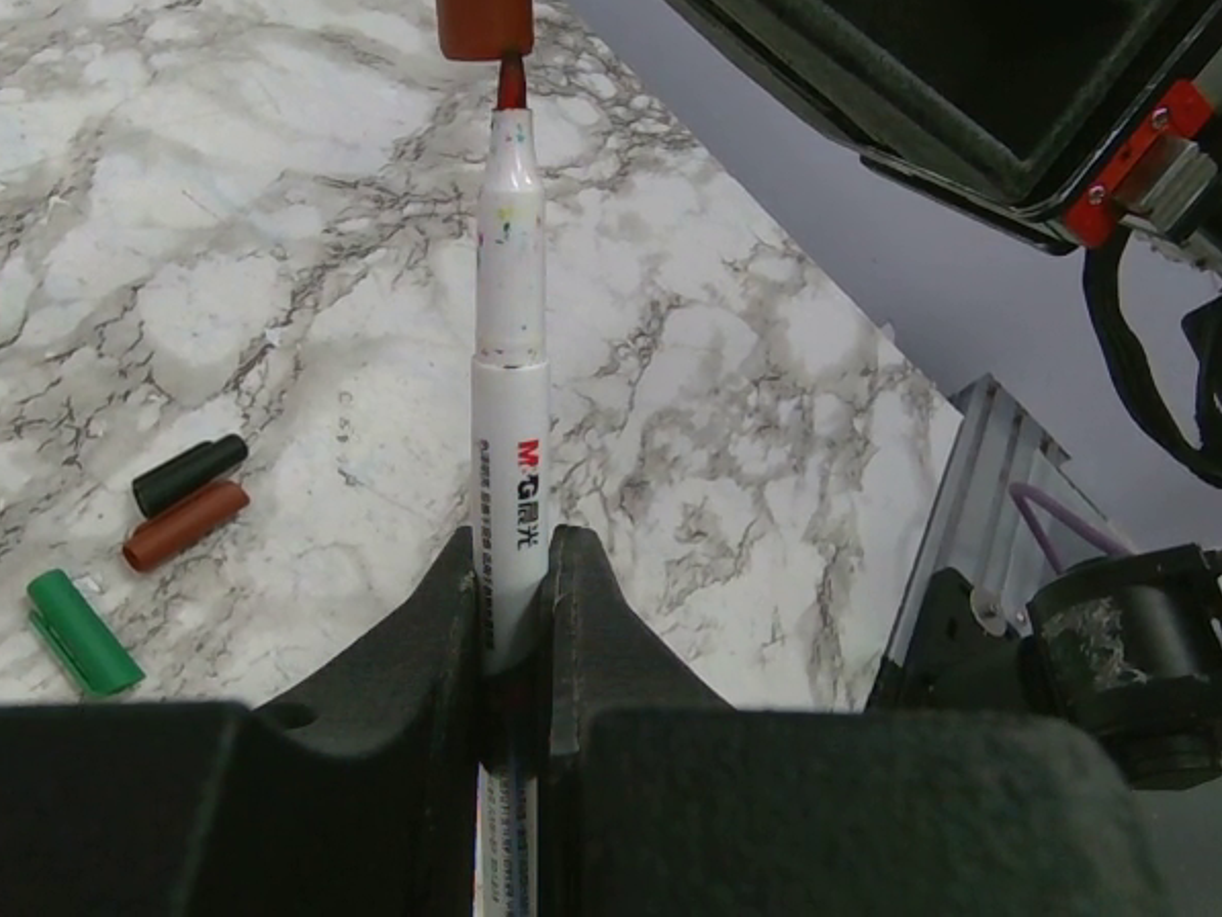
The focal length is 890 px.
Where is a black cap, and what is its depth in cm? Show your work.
Pixel: (211, 457)
Endpoints: (137, 502), (243, 439)
Size in pixels = √((243 − 137)² + (502 − 439)²) = 123 px
True size ≈ 4.1 cm
Depth = focal length × true size ÷ size in pixels = 890 × 4.1 ÷ 123 = 29.7 cm
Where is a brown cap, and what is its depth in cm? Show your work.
Pixel: (170, 533)
Endpoints: (125, 559), (242, 488)
Size in pixels = √((242 − 125)² + (559 − 488)²) = 137 px
True size ≈ 4.2 cm
Depth = focal length × true size ÷ size in pixels = 890 × 4.2 ÷ 137 = 27.3 cm
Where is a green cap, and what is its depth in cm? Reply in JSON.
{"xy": [68, 625], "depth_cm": 25.5}
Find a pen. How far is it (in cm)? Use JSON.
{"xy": [506, 385], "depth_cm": 10.8}
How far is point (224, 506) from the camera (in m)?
0.296
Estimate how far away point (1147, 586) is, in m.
0.354
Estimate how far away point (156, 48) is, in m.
0.392
